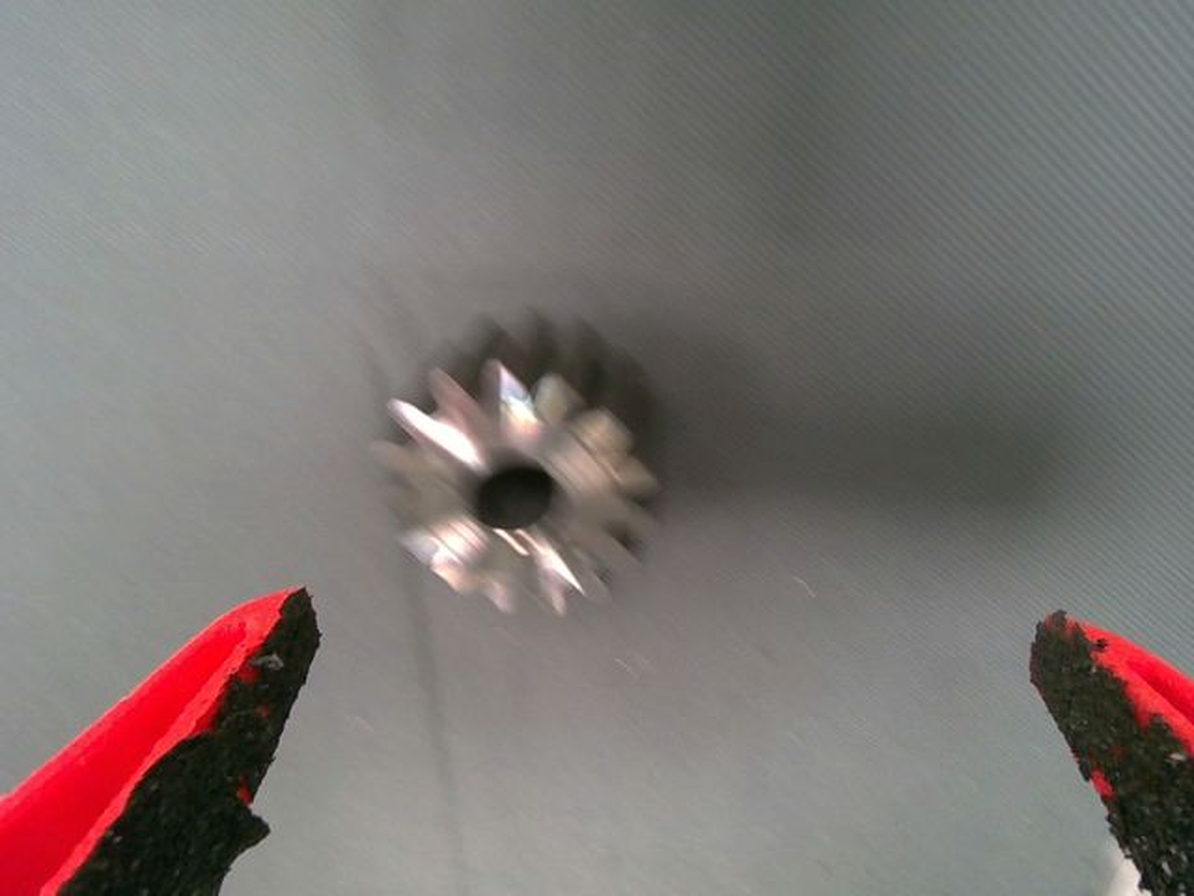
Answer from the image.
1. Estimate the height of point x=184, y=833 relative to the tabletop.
8.1 cm
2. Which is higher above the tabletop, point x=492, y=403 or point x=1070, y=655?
point x=1070, y=655
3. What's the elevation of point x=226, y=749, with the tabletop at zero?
7.3 cm
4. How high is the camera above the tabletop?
11.9 cm
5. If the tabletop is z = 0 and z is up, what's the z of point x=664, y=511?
0.0 cm
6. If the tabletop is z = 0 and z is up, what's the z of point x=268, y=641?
5.9 cm
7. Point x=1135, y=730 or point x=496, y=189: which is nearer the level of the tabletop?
point x=496, y=189
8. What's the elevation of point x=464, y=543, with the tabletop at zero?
2.2 cm
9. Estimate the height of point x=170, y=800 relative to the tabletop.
8.1 cm
